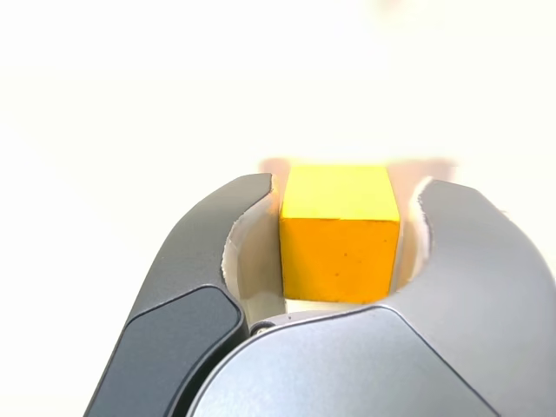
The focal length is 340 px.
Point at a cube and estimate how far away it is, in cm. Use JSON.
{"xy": [339, 235], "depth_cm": 10.6}
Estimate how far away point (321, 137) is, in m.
0.14
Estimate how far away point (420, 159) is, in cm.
13.5
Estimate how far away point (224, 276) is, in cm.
7.6
